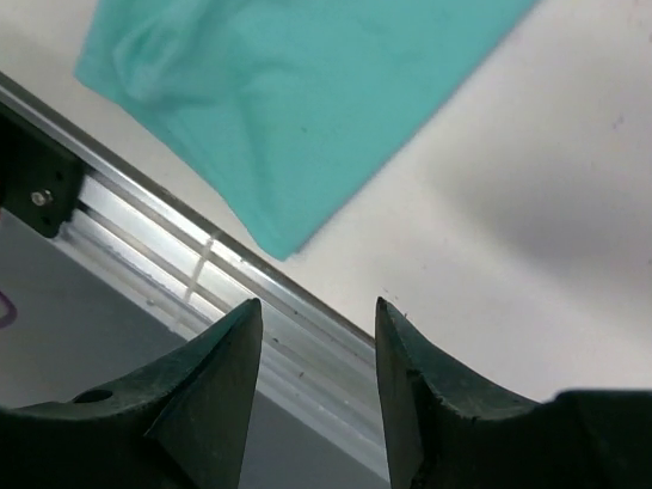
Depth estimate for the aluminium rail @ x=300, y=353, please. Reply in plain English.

Along the camera's viewing axis, the aluminium rail @ x=300, y=353 is 0.325 m out.

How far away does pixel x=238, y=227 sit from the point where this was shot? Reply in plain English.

By my estimate, pixel x=238, y=227 is 0.305 m from the camera.

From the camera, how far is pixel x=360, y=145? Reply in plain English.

Pixel x=360, y=145 lies at roughly 0.260 m from the camera.

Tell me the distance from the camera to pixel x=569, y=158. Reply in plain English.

In this image, the depth of pixel x=569, y=158 is roughly 0.232 m.

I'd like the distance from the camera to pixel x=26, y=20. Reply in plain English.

The distance between the camera and pixel x=26, y=20 comes out to 0.298 m.

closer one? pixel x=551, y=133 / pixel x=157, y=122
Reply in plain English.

For pixel x=551, y=133 versus pixel x=157, y=122, closer to the camera is pixel x=551, y=133.

